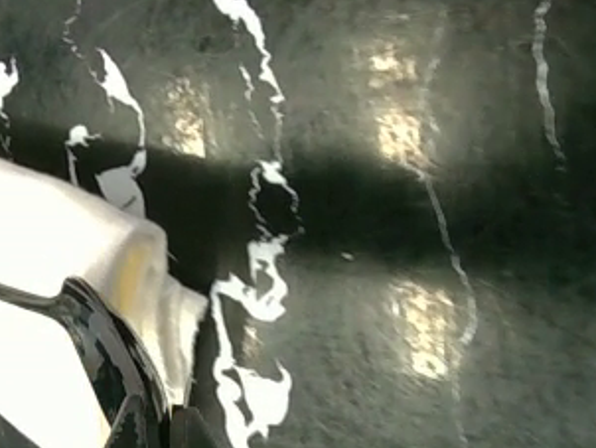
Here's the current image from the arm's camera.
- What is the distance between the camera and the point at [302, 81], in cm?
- It's 16.0 cm away.
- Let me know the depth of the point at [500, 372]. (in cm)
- It's 16.1 cm away.
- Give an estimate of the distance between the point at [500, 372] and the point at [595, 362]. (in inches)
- ~0.7 in
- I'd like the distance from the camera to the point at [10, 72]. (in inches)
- Its depth is about 7.8 in.
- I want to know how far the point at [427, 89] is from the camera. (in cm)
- The camera is 14.9 cm from the point at [427, 89].
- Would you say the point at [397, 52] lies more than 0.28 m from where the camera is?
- no
